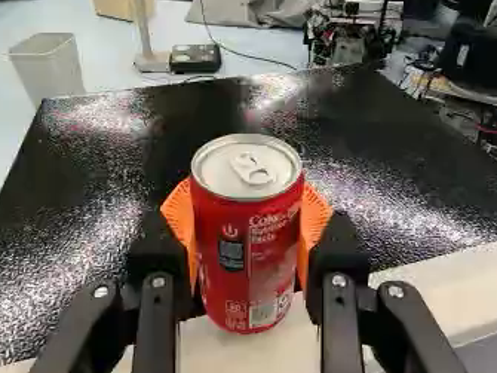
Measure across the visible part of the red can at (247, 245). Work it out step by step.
True span: about 11.4 cm
Edges: (247, 134), (247, 333)
Span in the image = 333 - 134 = 199 px
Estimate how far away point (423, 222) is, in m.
0.29
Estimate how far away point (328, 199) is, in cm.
30.8
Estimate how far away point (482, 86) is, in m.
1.40
